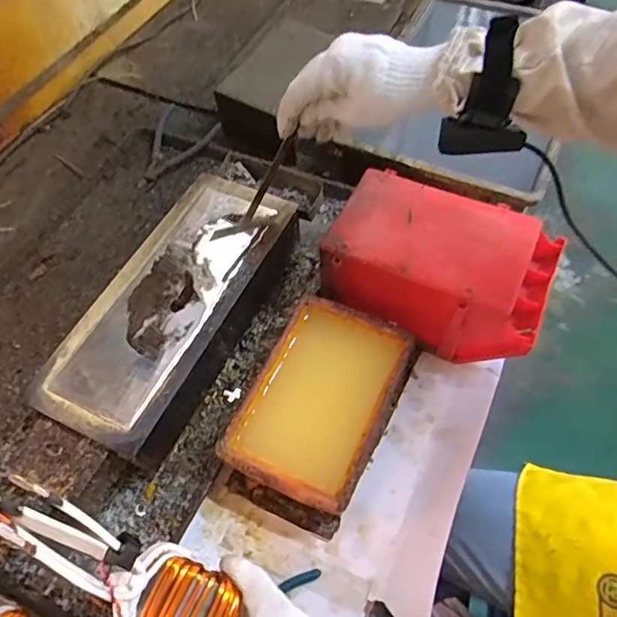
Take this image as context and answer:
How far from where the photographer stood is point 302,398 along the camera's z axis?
20.01 inches

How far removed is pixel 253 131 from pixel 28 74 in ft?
1.405

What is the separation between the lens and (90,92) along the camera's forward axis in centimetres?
91.2

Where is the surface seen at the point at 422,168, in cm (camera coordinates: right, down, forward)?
(15.4, -18.8, 68.3)

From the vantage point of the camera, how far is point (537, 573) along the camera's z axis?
0.520 meters

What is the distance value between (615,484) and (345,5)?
1011 millimetres

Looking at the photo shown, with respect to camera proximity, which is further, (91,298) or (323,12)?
(323,12)

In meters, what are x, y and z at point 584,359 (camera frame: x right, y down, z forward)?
(0.797, 0.149, 1.472)

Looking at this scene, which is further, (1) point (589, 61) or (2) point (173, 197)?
(2) point (173, 197)

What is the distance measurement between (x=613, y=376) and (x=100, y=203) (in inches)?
55.74

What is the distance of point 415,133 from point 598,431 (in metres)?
1.223

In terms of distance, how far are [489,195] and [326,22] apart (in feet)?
2.208

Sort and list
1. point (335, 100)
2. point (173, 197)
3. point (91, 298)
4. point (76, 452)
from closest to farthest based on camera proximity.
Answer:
1. point (335, 100)
2. point (76, 452)
3. point (91, 298)
4. point (173, 197)

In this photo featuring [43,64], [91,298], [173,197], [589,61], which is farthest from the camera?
[43,64]

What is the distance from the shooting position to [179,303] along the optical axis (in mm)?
547

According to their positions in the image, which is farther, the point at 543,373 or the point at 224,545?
the point at 543,373

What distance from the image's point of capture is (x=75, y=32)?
937mm

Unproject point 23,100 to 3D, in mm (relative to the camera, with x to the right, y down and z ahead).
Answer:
(-490, -357, 877)

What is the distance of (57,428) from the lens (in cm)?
48.9

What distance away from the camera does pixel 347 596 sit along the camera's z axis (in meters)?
0.470

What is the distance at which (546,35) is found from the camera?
14.03 inches

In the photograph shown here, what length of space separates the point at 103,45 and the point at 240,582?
982mm

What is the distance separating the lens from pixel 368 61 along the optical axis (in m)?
0.400
